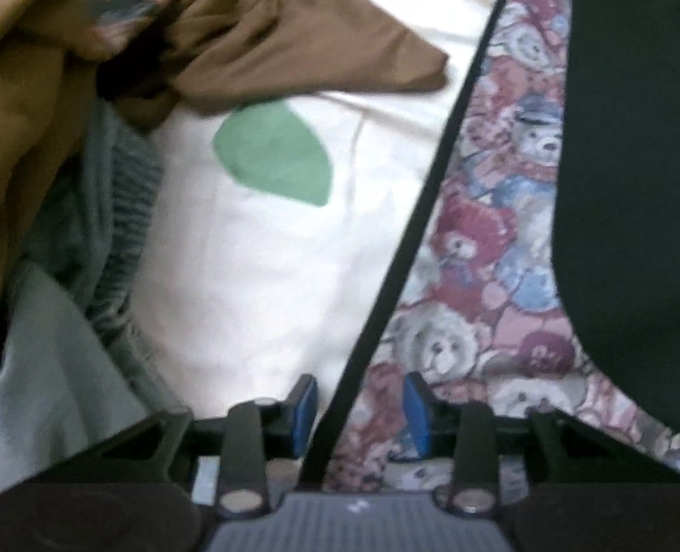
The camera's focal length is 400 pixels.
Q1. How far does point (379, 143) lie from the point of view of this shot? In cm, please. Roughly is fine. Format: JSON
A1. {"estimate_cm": 19}

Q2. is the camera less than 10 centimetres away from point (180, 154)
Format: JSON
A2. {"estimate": false}

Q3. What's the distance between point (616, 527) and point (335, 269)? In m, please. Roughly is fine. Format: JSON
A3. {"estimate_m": 0.14}

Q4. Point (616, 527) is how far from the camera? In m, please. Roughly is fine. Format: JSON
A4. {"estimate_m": 0.04}

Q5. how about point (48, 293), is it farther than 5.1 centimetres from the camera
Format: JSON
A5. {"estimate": true}

